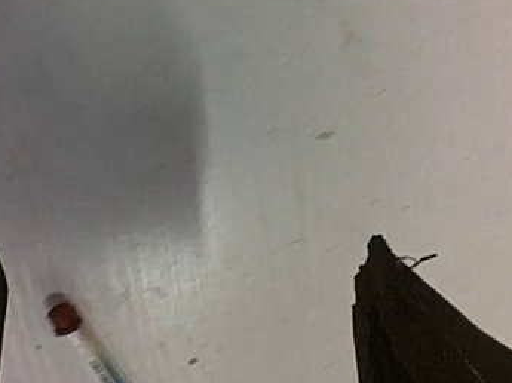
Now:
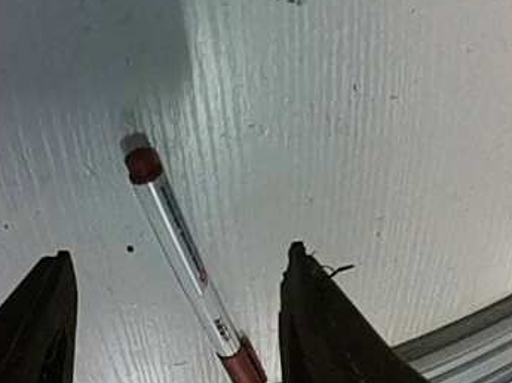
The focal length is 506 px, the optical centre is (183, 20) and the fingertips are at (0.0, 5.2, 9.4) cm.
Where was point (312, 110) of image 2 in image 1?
[340, 224]
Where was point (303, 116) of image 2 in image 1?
[333, 229]
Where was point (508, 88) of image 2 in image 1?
[501, 186]
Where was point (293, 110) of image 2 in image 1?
[324, 225]
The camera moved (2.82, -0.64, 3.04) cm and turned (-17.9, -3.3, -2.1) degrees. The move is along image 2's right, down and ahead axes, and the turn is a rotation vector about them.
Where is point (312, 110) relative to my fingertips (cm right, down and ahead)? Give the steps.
Same point in image 1: (340, 224)
Lens distortion: too large to triangulate
Estimated depth ≈ 16.1 cm
Right of the camera ≈ 4.2 cm
Down from the camera ≈ 3.0 cm
Offset = (right, down, depth) - fingertips = (4.2, 3.0, 16.1) - (0.0, 5.2, 9.4) = (4.2, -2.2, 6.7) cm
Would closing now pinch that exact spot? no
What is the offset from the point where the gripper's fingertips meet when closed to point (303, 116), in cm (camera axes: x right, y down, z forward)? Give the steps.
Same point in image 1: (333, 229)
Lens distortion: too large to triangulate
Estimated depth ≈ 16.1 cm
Right of the camera = (x - centre x) × depth / focal length = (303 - 183) × 16.1 / 506 = 3.8 cm
Down from the camera = (y - centre y) × depth / focal length = (116 - 20) × 16.1 / 506 = 3.1 cm
Offset = (right, down, depth) - fingertips = (3.8, 3.1, 16.1) - (0.0, 5.2, 9.4) = (3.8, -2.1, 6.7) cm
Would closing now pinch that exact spot? no
